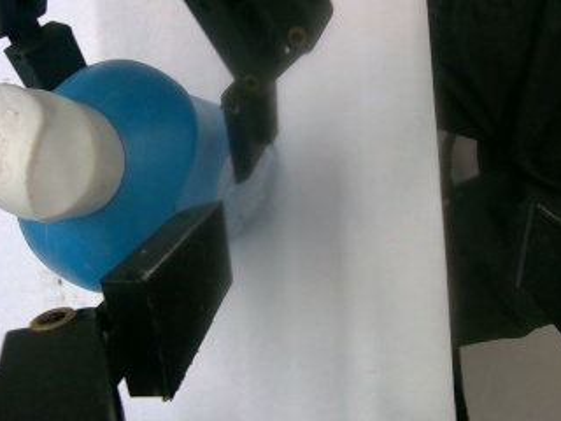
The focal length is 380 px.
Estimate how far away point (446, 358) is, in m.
0.289
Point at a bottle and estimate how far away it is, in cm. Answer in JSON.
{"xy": [97, 155], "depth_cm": 9.6}
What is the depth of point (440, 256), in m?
0.283
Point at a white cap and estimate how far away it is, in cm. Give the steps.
Pixel: (42, 146)
Edge pixels: (22, 217), (62, 97)
Apparent span = √((62 − 22)² + (217 − 97)²) = 126 px
Physical span ≈ 3.1 cm
Depth = focal length × physical span / apparent span = 380 × 3.1 / 126 = 9.3 cm
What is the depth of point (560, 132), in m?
0.377
